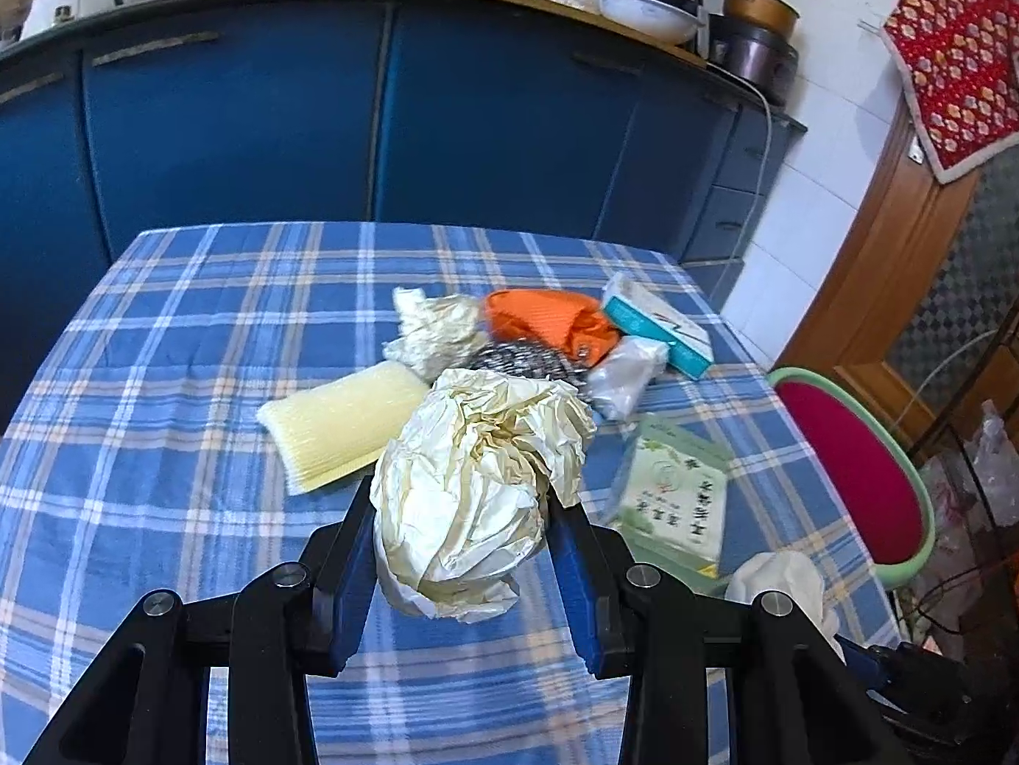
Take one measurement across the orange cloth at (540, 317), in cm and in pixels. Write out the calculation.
Real size ≈ 9.5 cm
Opposite edges: (485, 298), (617, 344)
Size in pixels = √((617 - 485)² + (344 - 298)²) = 140 px
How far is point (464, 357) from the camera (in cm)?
23.9
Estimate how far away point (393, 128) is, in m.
0.537
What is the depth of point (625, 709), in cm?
14.2
